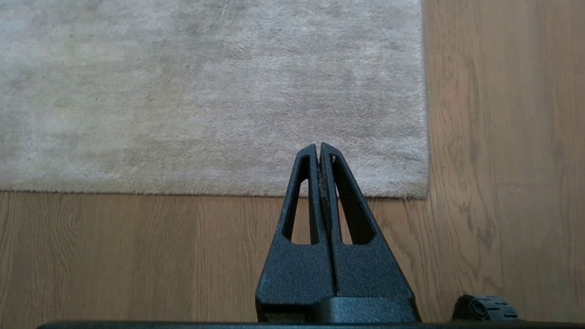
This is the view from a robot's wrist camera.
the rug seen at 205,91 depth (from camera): 66.5 cm
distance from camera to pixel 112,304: 60.8 cm
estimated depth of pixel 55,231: 63.6 cm
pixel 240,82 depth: 66.7 cm
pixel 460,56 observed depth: 67.5 cm
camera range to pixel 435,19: 69.2 cm
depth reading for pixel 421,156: 62.8 cm
